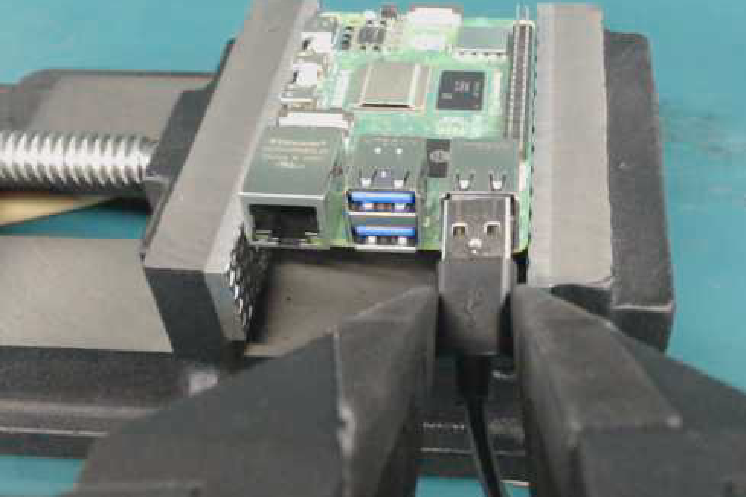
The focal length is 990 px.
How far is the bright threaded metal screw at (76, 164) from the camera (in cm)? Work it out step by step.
Physical size: about 1.4 cm
Edges: (75, 190), (78, 132)
Size in pixels = sqrt((78 - 75)^2 + (190 - 132)^2) = 58 px
Depth = focal length * physical size / size in pixels = 990 * 1.4 / 58 = 23.9 cm
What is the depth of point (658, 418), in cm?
8.9
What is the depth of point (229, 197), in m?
0.204
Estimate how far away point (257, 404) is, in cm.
9.2
